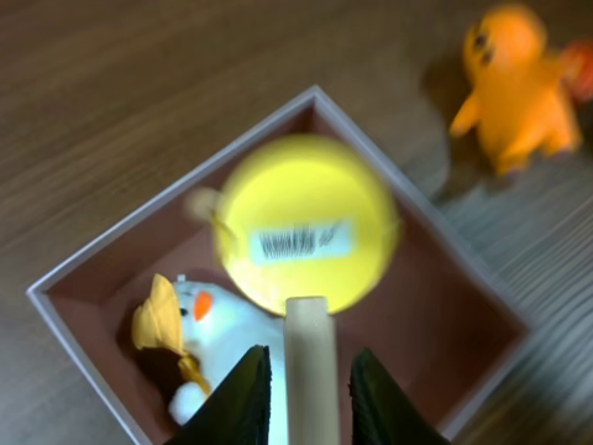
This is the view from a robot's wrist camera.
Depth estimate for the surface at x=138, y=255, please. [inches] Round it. 10
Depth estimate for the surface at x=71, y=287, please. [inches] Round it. 9
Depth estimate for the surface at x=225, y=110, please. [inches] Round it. 13
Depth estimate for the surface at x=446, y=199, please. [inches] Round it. 13
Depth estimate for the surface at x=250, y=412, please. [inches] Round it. 3
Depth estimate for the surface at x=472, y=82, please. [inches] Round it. 15
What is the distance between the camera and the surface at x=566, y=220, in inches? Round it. 13
